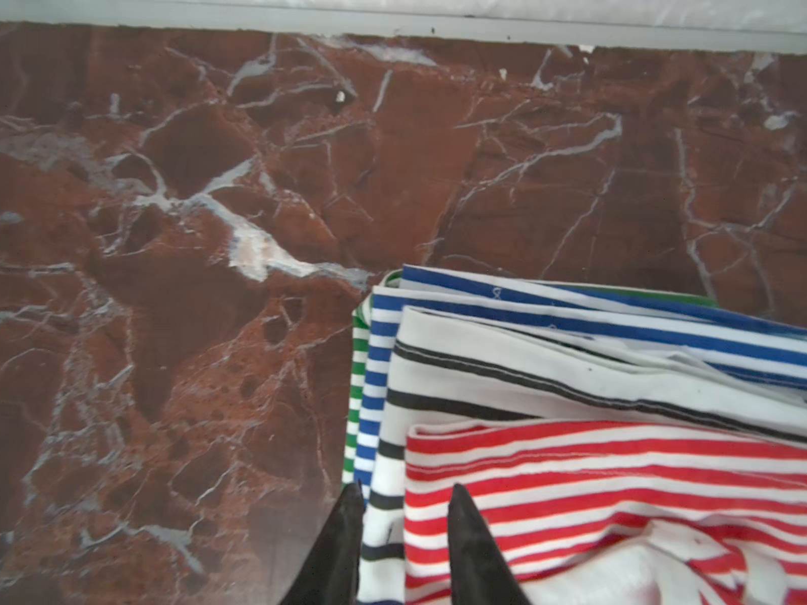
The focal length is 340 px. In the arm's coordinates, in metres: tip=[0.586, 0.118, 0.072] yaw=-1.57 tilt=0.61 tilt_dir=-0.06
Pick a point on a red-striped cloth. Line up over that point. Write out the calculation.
Red-striped cloth: pixel (753, 522)
Going straight down, the gripper lands at: (400, 469)
Error right in the image ≈ 0.125 m
Error up in the image ≈ -0.016 m
Image right, in the arm's axes = (cos(yaw), sin(yaw)) = (cos(-1.57), sin(-1.57)) = (0.001, -1.000)
Image up, in the arm's axes = (-sin(yaw), cos(yaw)) = (1.000, 0.001)
Move = error right × image right + error up × image up = 0.125 × (0.001, -1.000) + (-0.016) × (1.000, 0.001) = (-0.016, -0.125) m
Target = tip + move = (0.586, 0.118) + (-0.016, -0.125) = (0.570, -0.007) m
Length of the move = √((-0.016)² + (-0.125)²) = 0.126 m
Already lined up (within 0.02 m)? 0.126 ≥ 0.02, so no
